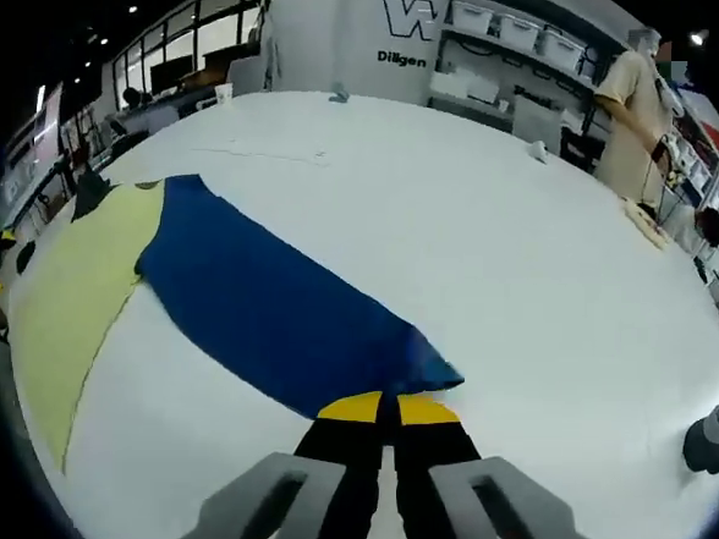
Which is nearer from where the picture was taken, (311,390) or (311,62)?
(311,390)

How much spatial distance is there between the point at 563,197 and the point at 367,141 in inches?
16.35

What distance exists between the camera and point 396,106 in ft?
2.282

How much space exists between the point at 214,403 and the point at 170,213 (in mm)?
239

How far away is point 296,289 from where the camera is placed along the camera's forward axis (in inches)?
7.85

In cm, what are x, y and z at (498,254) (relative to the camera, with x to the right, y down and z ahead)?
(14.9, -1.7, 25.1)

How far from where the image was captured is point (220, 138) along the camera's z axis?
0.452 meters

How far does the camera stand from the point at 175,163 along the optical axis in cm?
37.7

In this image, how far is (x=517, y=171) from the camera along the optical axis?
439mm

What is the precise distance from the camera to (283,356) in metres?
0.162

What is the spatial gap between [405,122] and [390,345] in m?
0.574

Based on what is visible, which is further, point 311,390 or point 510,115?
point 510,115

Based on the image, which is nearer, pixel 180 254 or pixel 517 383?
pixel 517 383

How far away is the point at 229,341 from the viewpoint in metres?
0.165

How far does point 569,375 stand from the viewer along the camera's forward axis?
0.156m

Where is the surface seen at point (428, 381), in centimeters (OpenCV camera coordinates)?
(4.0, 6.6, 13.8)

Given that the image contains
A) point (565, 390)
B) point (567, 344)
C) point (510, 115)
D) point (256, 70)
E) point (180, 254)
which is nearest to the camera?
point (565, 390)

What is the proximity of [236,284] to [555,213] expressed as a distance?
47.1 cm

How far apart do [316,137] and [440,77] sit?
5.318 feet

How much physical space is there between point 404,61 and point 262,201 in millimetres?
2482

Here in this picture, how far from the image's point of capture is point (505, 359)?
0.170 metres

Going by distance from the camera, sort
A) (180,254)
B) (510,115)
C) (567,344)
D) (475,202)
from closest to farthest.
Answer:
1. (567,344)
2. (180,254)
3. (475,202)
4. (510,115)

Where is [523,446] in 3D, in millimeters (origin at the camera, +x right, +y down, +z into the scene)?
(112, 125, 121)
